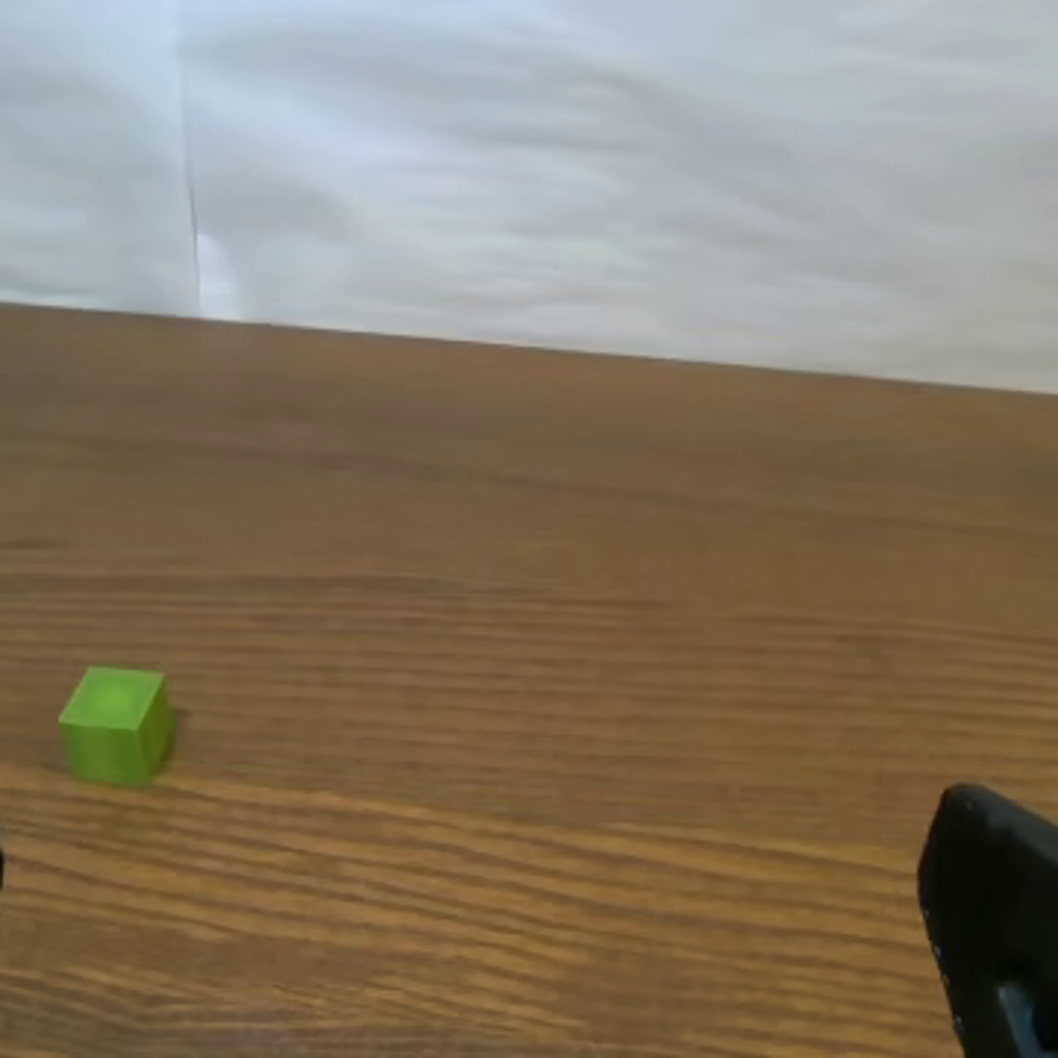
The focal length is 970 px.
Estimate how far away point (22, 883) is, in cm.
28.2
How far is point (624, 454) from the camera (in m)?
0.519
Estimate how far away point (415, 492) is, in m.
0.474
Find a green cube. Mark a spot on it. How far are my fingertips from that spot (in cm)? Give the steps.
Where the fingertips would meet: pixel (457, 835), depth ≈ 9.9 cm
Green cube: pixel (116, 718), depth ≈ 31.0 cm
Forward = object depth − fingertip depth = 31.0 − 9.9 = 21.1 cm
Right of the fingertips ≈ -10.9 cm
Down from the fingertips ≈ 2.7 cm
Straight-line distance = √(forward² + right² + down²) = √(21.1² + (-10.9)² + 2.7²) = 23.9 cm
